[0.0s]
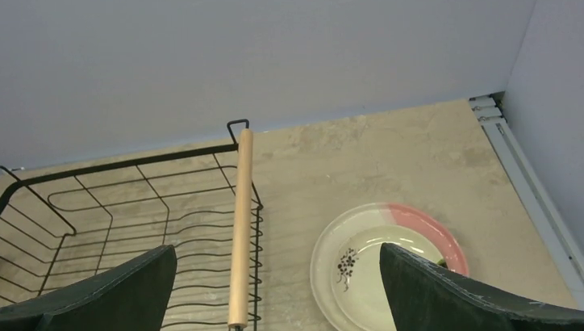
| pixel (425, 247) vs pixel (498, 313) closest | Pixel (498, 313) |
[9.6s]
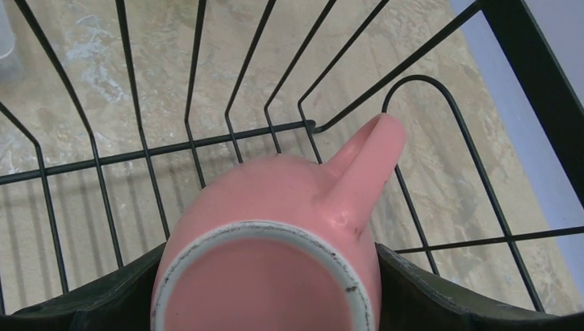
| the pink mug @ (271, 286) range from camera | 8.5 cm |
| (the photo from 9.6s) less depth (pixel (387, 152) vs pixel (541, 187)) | Pixel (387, 152) |
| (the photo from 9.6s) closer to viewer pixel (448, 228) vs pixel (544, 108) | Pixel (544, 108) |
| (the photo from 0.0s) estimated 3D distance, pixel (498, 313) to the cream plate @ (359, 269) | 47.2 cm |
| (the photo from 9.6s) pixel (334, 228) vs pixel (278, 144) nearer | Pixel (334, 228) |
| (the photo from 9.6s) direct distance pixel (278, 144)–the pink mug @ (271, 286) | 17.0 cm |
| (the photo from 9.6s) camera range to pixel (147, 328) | 9.4 cm |
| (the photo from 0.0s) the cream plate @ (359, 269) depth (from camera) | 52.0 cm |
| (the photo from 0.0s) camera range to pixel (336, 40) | 60.8 cm |
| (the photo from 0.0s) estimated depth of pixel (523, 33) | 60.0 cm |
